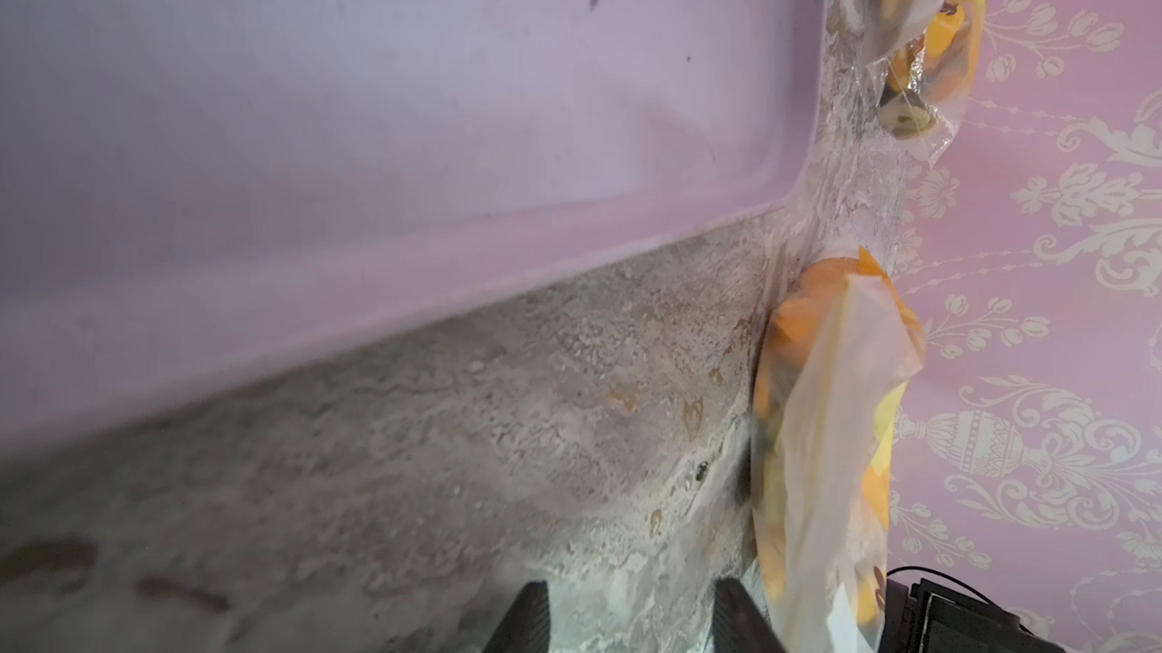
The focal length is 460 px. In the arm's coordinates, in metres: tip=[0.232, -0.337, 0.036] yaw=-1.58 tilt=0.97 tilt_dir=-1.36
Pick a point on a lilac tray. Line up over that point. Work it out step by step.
Lilac tray: pixel (318, 142)
Spot straight below the gripper: (554, 554)
Offset right in the image ≈ -0.037 m
Offset up in the image ≈ 0.082 m
Image right, in the arm's axes = (cos(yaw), sin(yaw)) = (cos(-1.58), sin(-1.58)) = (-0.009, -1.000)
Image up, in the arm's axes = (-sin(yaw), cos(yaw)) = (1.000, -0.009)
Move = offset right × image right + offset up × image up = -0.037 × (-0.009, -1.000) + 0.082 × (1.000, -0.009) = (0.082, 0.036) m
Goal = tip + move = (0.232, -0.337) + (0.082, 0.036) = (0.314, -0.301) m
Distance to move = √(0.082² + 0.036²) = 0.090 m
Lined up to begin with (within 0.02 m)? 0.090 ≥ 0.02, so no
